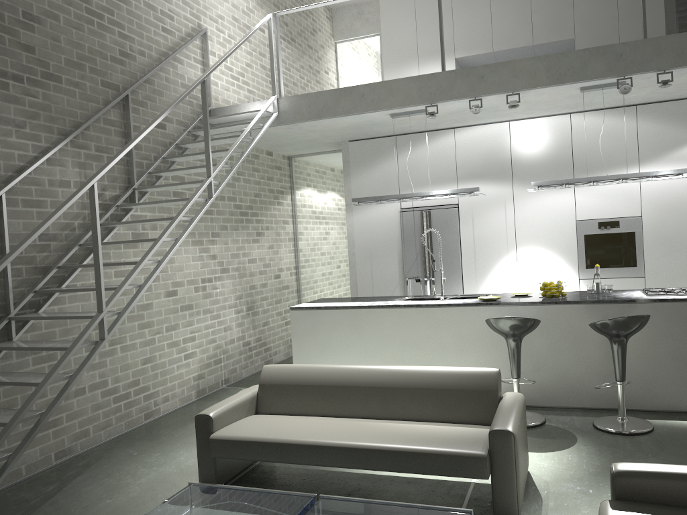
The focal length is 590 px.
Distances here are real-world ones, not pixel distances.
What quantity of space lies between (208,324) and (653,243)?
5.16 metres

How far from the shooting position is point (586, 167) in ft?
22.9

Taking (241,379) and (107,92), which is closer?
(107,92)

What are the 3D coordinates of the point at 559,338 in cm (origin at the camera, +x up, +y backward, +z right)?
(-73, -538, 195)

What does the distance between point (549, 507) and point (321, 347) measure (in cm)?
312

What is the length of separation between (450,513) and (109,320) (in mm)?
3661

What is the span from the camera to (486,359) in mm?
5612

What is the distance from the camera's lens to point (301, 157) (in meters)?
8.97

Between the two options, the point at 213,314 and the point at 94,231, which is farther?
the point at 213,314

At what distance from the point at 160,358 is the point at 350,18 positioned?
7.64 meters

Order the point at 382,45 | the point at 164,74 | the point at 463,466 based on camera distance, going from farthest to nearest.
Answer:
the point at 382,45 → the point at 164,74 → the point at 463,466

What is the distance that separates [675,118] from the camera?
6639 millimetres

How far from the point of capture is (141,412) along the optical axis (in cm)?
570

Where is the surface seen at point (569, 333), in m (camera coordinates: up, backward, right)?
(-0.68, -5.34, 2.03)

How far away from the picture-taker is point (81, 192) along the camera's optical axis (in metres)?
3.91

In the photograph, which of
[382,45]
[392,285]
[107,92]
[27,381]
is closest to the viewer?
[27,381]

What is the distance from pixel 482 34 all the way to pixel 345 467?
7843mm

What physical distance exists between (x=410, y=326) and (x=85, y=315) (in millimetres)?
3015

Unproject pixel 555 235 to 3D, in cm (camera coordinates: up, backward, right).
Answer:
(27, -714, 254)

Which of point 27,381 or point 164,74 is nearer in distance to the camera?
point 27,381

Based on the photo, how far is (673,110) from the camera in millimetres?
6645

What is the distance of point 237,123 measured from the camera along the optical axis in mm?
6316

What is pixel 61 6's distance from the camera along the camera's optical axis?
5019mm
